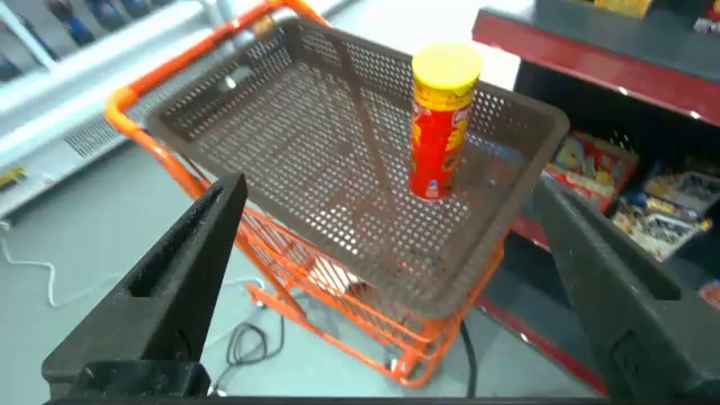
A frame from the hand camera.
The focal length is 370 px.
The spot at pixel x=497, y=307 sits 108.4 centimetres from the camera.
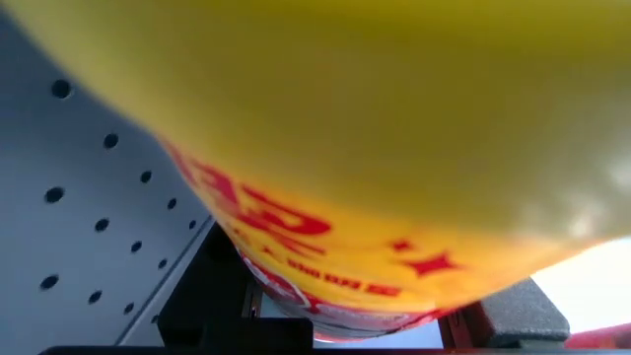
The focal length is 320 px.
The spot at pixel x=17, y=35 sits 7.9 centimetres from the camera.
